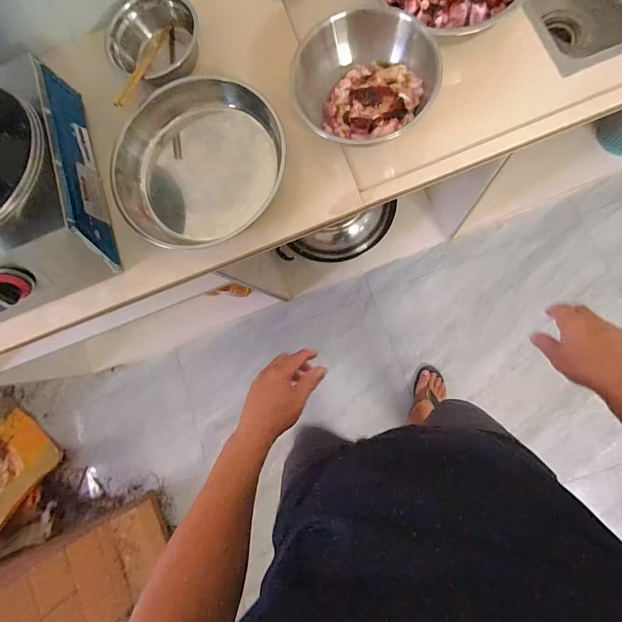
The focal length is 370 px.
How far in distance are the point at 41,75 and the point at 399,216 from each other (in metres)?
1.005

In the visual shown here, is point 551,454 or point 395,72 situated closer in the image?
point 395,72

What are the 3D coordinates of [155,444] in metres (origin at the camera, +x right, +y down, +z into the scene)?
(-0.588, 0.502, 1.489)

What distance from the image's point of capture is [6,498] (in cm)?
144.2

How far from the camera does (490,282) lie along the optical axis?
1.250 meters

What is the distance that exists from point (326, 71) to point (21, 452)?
1734 mm

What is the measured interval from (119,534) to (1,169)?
3.512ft

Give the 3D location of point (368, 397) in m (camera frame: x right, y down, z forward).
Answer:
(0.210, 0.298, 1.309)

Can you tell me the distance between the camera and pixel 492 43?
596 millimetres

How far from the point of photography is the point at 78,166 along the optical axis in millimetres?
616

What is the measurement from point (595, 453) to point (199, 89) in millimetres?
1465

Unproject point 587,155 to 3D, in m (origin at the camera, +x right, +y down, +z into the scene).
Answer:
(0.914, -0.513, 1.121)

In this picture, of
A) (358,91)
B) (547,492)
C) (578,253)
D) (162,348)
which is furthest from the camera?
(162,348)

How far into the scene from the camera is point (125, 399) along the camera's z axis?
1.536 meters

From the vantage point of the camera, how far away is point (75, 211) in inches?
22.83

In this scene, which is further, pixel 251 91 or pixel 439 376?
pixel 439 376

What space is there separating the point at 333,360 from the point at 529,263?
76.8cm

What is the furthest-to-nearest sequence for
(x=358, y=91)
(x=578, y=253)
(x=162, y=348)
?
(x=162, y=348) → (x=578, y=253) → (x=358, y=91)

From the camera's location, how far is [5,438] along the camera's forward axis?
1523mm

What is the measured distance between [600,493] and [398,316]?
0.818 metres

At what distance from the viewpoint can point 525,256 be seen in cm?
122.4

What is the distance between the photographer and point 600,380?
416 mm
